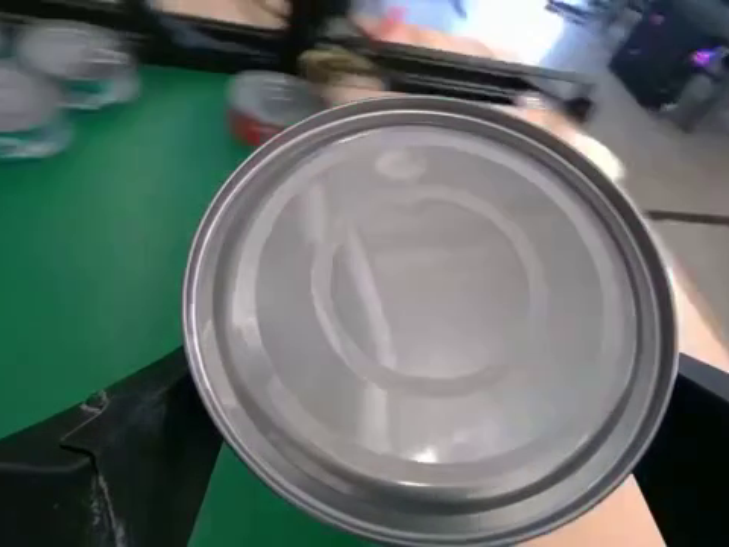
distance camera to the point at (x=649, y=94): 2.98 m
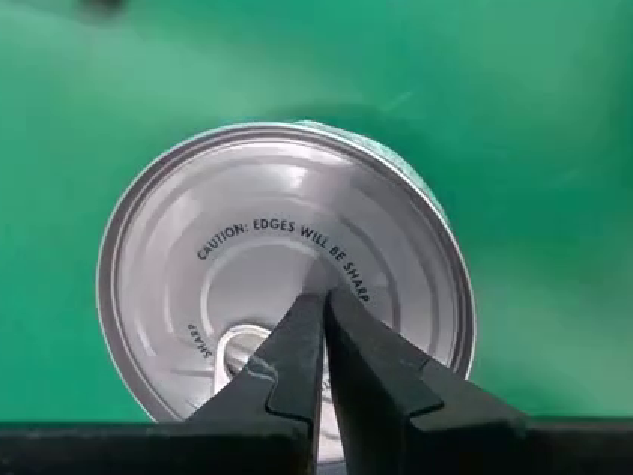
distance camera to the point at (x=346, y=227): 0.11 m
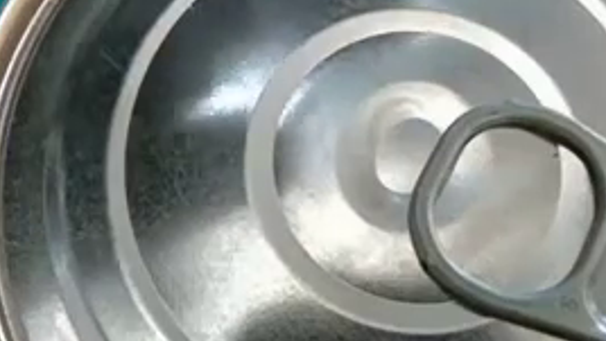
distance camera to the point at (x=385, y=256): 0.08 m
